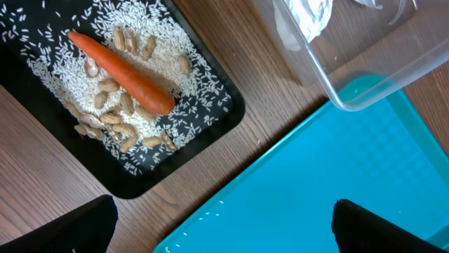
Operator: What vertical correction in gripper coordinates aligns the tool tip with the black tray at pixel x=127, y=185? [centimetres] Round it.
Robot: down: 12
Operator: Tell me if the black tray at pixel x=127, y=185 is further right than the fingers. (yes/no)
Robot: no
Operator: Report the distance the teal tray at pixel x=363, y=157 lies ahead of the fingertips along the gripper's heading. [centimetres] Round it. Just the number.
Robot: 19
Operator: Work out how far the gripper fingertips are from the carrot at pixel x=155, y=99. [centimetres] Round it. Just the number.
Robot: 18
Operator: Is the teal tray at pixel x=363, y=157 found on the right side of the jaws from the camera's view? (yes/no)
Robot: yes
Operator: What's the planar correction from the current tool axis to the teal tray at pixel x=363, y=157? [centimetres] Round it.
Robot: right: 19 and down: 10
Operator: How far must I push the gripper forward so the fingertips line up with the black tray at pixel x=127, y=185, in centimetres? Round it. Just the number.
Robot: 15
